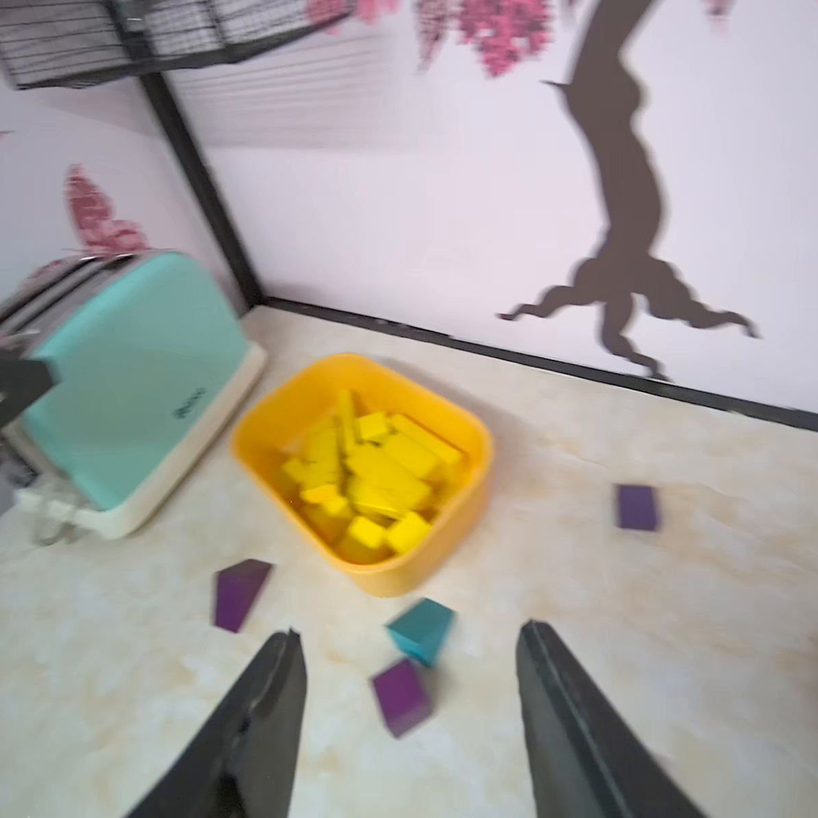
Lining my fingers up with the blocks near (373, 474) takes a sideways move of 3.7 centimetres left.
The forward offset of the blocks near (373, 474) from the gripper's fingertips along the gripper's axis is 28.8 centimetres.
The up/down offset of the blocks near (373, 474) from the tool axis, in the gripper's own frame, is 16.5 centimetres down.
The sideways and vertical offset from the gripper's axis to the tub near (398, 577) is 1.0 centimetres left and 17.0 centimetres down.
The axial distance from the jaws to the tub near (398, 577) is 17.8 centimetres.
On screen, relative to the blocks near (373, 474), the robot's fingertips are lower.
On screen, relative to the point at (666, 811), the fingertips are higher.
